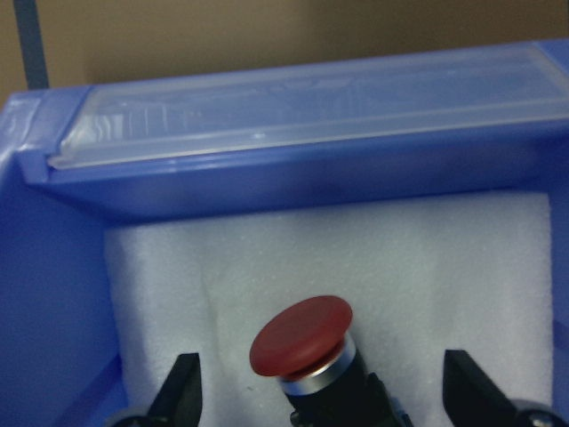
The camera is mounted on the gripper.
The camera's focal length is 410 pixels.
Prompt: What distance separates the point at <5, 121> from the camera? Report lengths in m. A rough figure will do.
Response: 0.13 meters, roughly.

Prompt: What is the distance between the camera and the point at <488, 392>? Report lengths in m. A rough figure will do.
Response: Roughly 0.12 meters.

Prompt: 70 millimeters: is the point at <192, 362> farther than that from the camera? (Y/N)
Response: Y

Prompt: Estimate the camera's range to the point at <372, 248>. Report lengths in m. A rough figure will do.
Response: Maybe 0.16 meters.

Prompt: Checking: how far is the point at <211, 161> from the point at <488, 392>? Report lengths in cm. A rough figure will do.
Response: I get 10 centimeters.

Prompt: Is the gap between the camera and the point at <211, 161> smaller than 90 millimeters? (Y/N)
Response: N

